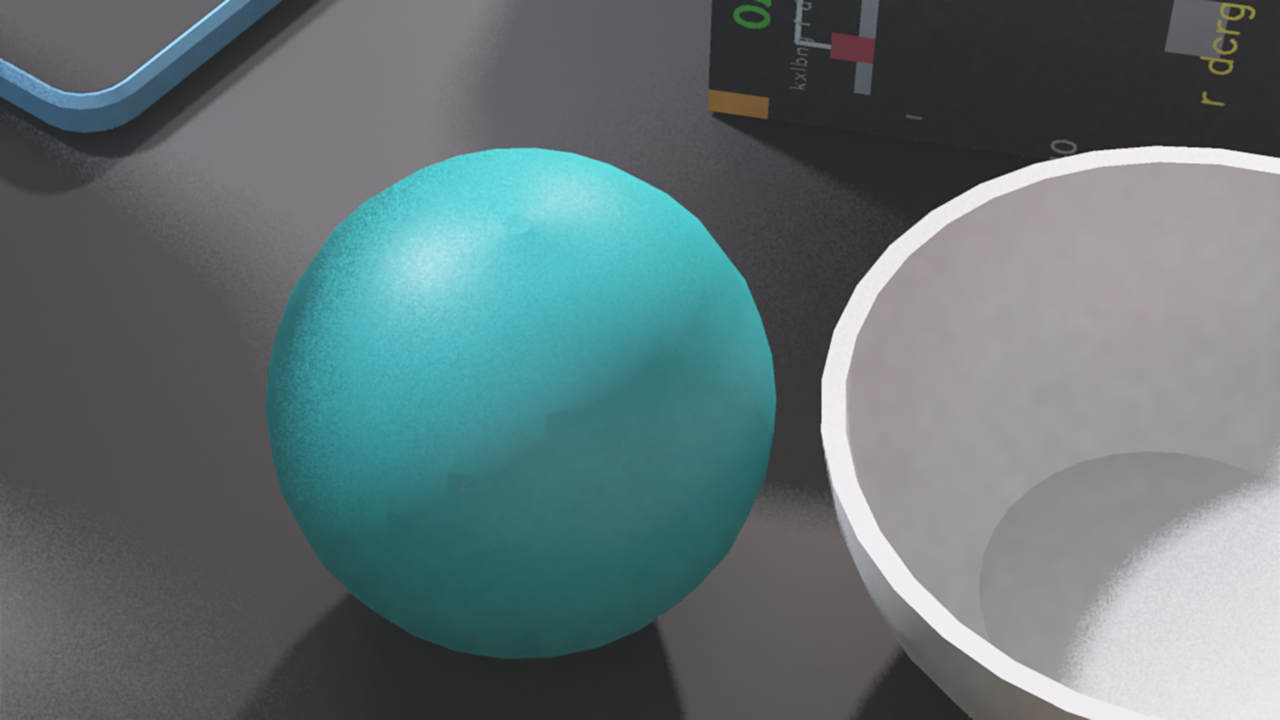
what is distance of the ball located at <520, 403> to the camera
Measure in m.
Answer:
0.355 meters
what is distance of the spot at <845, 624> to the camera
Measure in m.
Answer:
0.406 meters
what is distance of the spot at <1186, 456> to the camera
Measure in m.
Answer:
0.421 meters
